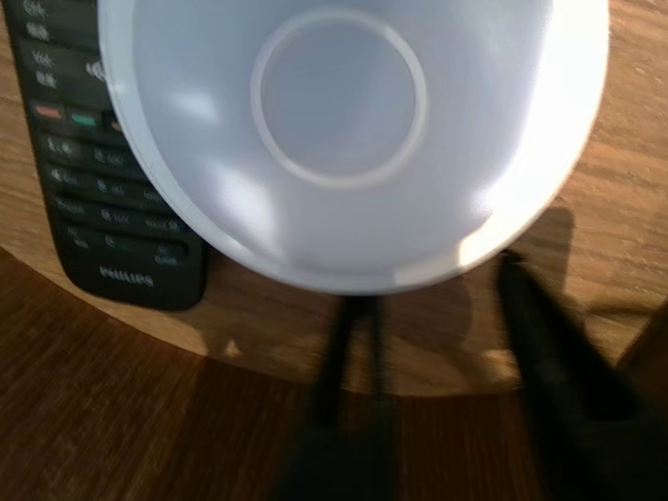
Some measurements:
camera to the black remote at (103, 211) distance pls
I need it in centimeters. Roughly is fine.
about 14 centimetres

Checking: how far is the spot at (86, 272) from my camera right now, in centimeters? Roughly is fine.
about 15 centimetres

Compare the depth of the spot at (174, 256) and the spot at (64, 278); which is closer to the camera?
the spot at (174, 256)

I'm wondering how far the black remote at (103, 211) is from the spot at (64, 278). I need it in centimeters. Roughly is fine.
about 6 centimetres

